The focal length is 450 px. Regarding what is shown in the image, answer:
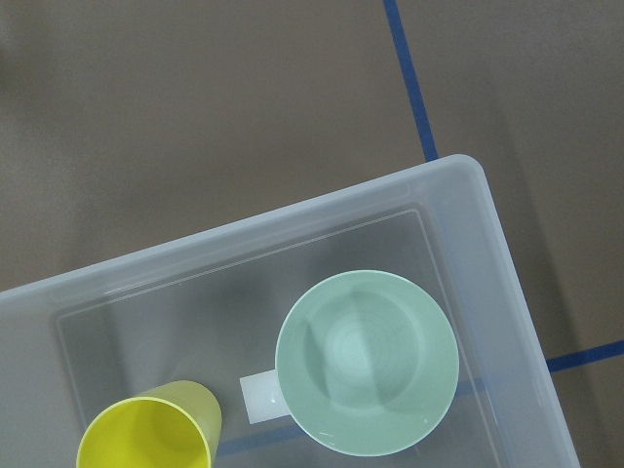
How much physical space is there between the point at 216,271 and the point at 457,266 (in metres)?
0.180

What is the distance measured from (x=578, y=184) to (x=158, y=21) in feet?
1.167

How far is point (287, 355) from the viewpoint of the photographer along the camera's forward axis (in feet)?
1.044

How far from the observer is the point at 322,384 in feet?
1.115

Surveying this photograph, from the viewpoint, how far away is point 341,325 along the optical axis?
341 mm

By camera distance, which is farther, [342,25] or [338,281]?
[342,25]

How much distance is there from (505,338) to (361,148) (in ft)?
0.564

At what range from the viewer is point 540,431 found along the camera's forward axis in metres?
0.264

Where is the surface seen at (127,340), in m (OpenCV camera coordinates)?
(-0.141, 0.079, 0.346)

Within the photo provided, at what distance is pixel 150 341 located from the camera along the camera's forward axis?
346mm

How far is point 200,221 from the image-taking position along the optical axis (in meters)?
0.352

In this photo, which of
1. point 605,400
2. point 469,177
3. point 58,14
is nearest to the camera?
point 469,177

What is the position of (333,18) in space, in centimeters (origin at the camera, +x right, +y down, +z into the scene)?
(1.7, -17.5, 36.3)

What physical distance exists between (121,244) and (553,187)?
33.7 centimetres

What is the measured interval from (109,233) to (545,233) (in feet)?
1.103

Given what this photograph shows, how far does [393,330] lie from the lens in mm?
341

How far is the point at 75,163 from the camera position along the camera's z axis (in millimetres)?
357

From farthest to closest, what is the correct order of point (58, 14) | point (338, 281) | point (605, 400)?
point (58, 14) → point (605, 400) → point (338, 281)

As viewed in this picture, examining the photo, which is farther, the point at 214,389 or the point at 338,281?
the point at 214,389

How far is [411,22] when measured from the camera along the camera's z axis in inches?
14.23

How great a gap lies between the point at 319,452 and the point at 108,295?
199 mm

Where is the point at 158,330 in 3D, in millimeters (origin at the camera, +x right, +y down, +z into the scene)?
(-117, 71, 346)

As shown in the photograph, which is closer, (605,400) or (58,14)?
(605,400)
